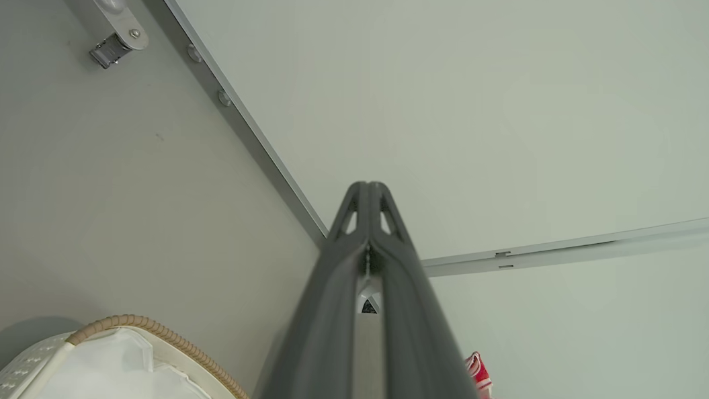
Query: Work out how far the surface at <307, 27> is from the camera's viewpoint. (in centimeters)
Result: 50.6 cm
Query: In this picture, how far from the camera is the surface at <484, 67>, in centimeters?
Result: 50.0 cm
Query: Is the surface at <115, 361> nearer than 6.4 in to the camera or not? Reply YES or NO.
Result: NO
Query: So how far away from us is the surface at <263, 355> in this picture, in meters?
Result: 0.655 m
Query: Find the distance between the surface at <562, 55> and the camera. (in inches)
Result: 18.3 in
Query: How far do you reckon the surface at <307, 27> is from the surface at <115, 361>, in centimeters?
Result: 50.4 cm
